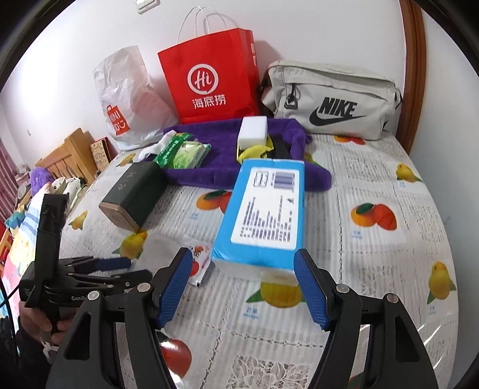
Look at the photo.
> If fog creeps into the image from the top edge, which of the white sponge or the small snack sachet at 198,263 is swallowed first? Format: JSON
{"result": "the white sponge"}
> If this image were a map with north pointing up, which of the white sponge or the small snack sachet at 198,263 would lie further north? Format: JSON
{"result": "the white sponge"}
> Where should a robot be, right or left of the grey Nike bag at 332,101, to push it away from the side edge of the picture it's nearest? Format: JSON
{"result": "right"}
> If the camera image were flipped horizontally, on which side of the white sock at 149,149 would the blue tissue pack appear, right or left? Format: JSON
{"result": "left"}
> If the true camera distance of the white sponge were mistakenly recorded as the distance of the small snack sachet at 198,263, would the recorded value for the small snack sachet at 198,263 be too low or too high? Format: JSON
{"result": "too high"}
